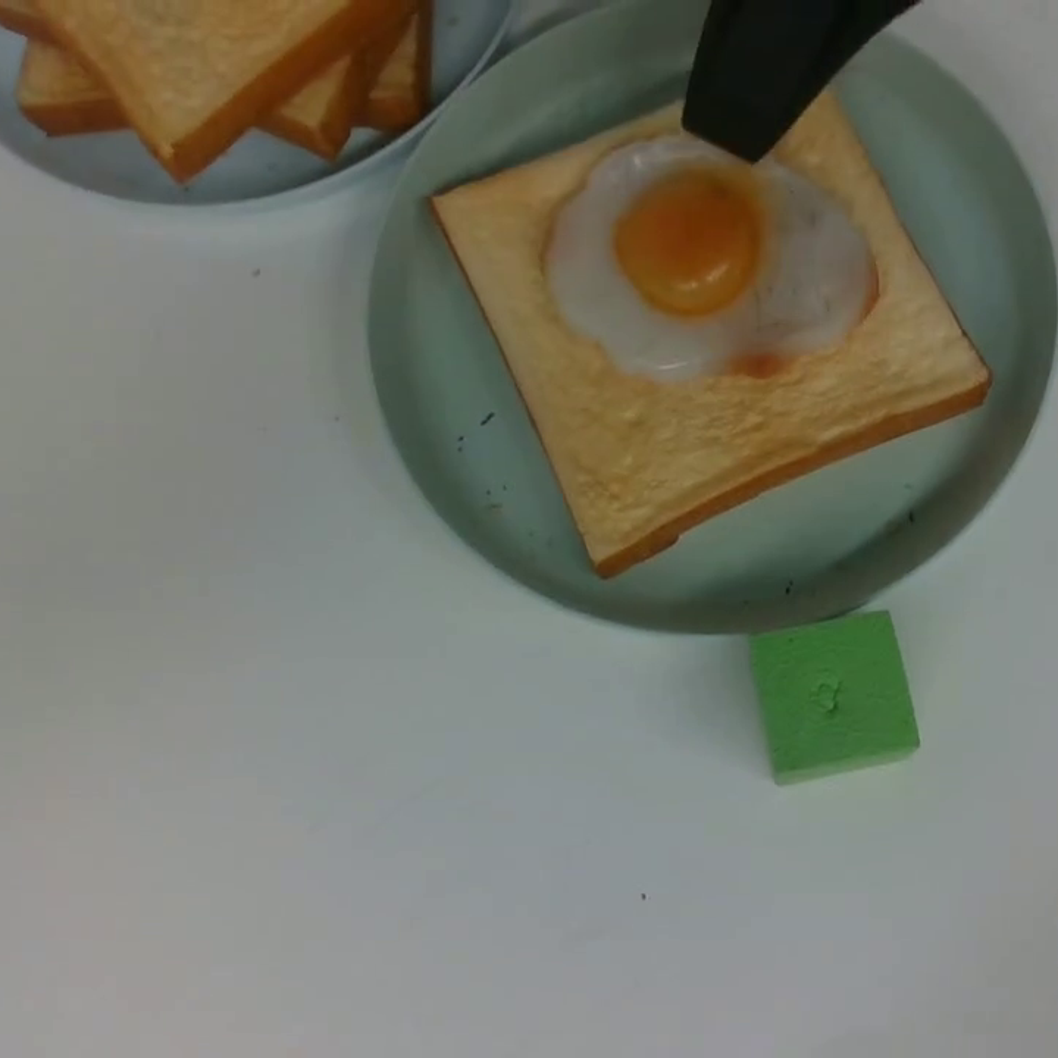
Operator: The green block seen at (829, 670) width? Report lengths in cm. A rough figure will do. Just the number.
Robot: 3
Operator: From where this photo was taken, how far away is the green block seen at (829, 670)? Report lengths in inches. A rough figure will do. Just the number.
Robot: 12
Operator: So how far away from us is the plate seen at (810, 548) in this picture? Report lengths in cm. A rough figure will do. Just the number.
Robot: 35
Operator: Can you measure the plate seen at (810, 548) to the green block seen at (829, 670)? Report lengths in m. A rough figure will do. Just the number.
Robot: 0.05
